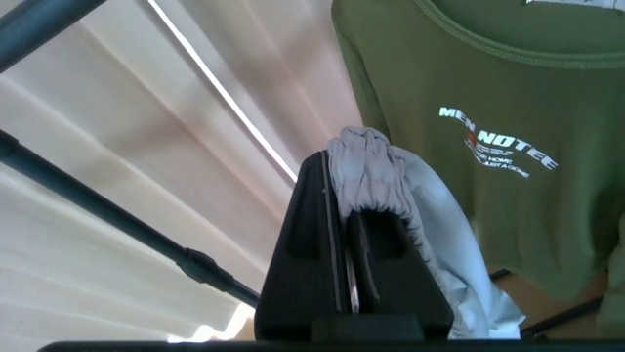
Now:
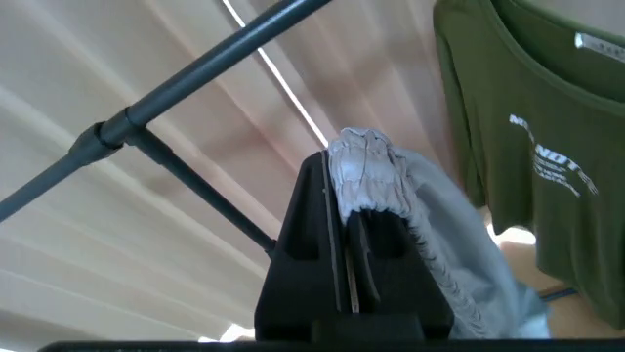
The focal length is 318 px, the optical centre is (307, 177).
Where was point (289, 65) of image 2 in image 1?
[205, 41]
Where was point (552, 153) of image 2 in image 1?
[497, 136]
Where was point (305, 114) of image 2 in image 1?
[230, 102]
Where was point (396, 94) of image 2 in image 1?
[333, 79]
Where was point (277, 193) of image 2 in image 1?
[207, 191]
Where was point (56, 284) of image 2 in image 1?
out of view
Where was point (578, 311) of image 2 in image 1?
[512, 293]
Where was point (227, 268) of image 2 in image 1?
[156, 278]
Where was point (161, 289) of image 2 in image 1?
[77, 309]
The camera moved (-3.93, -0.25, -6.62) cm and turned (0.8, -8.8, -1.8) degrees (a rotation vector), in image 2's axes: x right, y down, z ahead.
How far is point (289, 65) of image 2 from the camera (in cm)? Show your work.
Match in image 1: (205, 41)
Lens distortion: small
With the camera's turn undone = (205, 41) rotated by (-0.8, 8.8, 1.8) degrees = (261, 49)
Shift in x = 261 - 289 = -28 px
Pixels from centre = 261 - 307 = -46 px
Depth = (focal length · move right - pixels from centre · move ahead) / shift = (318 · (-3.93) - (-46) · (-6.62)) / (-28) = (-1249.74 - 304.52) / (-28) = -1554.26 / (-28) = 55.5 cm
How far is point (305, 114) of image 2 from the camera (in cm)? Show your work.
Match in image 1: (230, 102)
Lens distortion: small
With the camera's turn undone = (230, 102) rotated by (-0.8, 8.8, 1.8) degrees = (283, 107)
Shift in x = 283 - 305 = -22 px
Pixels from centre = 283 - 307 = -24 px
Depth = (focal length · move right - pixels from centre · move ahead) / shift = (318 · (-3.93) - (-24) · (-6.62)) / (-22) = (-1249.74 - 158.88) / (-22) = -1408.62 / (-22) = 64.0 cm
